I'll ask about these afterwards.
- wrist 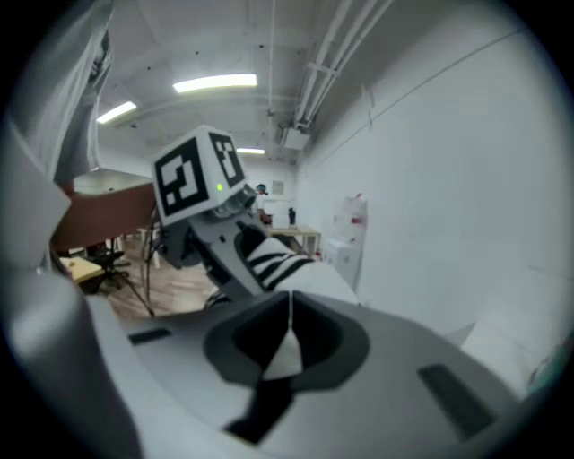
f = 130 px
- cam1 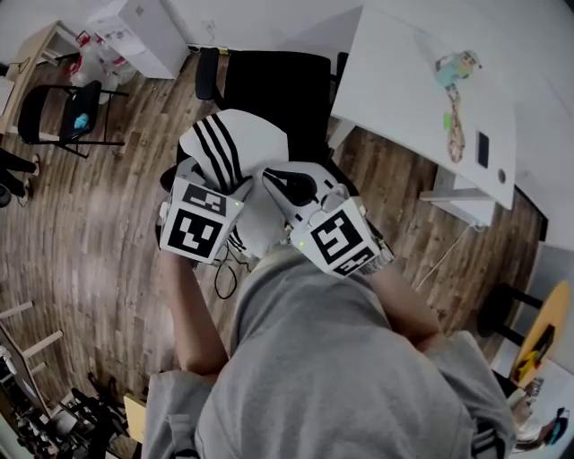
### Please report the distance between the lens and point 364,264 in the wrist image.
Roughly 4 feet.

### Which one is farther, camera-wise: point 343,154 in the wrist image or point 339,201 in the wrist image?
Probably point 343,154 in the wrist image.

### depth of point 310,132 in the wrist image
Close to 9 feet.

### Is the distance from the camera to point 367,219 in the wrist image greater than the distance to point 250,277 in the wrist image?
Yes.

